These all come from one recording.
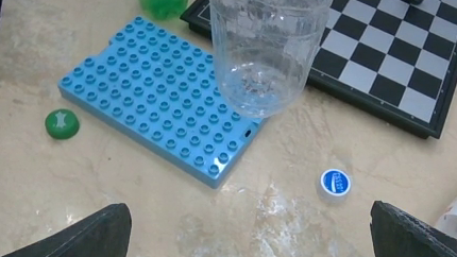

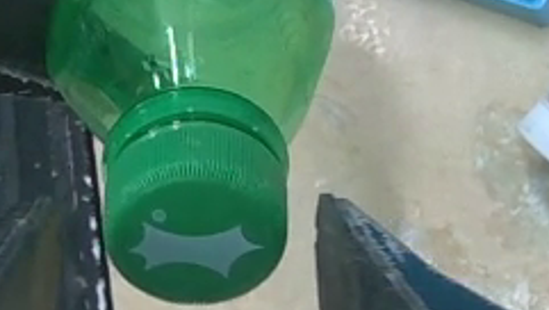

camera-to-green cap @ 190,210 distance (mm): 136
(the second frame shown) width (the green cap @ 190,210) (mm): 28
